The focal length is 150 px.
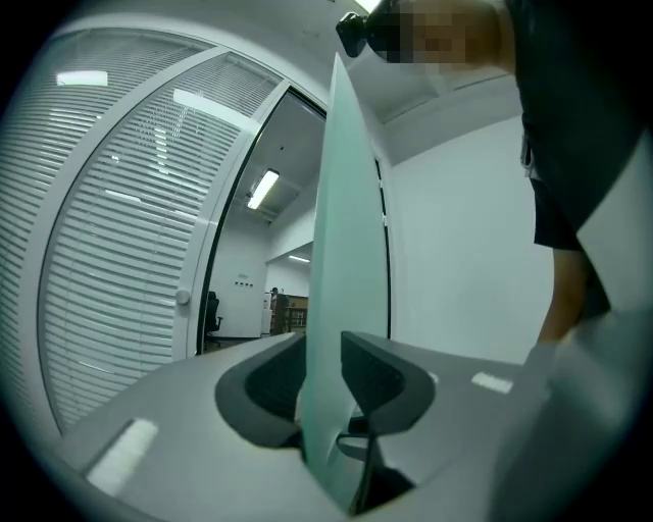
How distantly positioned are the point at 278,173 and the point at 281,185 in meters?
0.91

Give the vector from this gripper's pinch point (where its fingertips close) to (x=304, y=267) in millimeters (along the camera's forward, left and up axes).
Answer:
(3942, 574, -189)

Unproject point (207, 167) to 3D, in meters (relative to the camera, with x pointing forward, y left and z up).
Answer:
(0.311, 0.312, 0.240)

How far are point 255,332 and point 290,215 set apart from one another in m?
2.59

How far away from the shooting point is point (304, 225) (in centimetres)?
232.8

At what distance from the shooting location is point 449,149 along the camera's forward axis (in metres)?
0.79

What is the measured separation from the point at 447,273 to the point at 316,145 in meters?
2.26

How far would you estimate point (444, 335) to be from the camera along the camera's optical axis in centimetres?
65.3

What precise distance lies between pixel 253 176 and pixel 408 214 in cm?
261.8

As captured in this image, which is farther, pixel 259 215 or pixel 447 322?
pixel 259 215

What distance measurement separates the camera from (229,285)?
9.220ft

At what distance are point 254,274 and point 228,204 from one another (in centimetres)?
318.1

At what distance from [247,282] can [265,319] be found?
916 millimetres

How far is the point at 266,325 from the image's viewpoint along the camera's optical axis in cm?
315.8

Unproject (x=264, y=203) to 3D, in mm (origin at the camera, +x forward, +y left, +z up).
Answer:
(3055, 1302, 1181)

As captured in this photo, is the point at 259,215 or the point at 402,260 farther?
the point at 259,215

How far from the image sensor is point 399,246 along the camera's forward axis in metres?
0.90

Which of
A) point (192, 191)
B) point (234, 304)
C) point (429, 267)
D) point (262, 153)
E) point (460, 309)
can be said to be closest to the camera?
point (192, 191)

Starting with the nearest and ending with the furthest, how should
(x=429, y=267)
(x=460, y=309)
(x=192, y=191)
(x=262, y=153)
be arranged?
(x=192, y=191) → (x=460, y=309) → (x=429, y=267) → (x=262, y=153)

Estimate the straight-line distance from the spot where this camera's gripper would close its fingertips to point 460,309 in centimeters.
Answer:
88.6

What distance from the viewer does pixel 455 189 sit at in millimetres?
749

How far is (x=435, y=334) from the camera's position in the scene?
2.266 ft

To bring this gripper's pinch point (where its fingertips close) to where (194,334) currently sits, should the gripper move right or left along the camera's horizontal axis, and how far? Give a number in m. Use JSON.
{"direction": "left", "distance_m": 0.295}

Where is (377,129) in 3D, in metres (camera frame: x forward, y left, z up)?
(1.232, -0.512, 1.290)

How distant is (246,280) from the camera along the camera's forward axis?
3066 millimetres

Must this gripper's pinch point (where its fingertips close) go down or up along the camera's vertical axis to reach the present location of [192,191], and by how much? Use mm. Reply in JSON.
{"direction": "up", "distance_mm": 217}

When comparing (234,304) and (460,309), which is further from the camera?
(234,304)
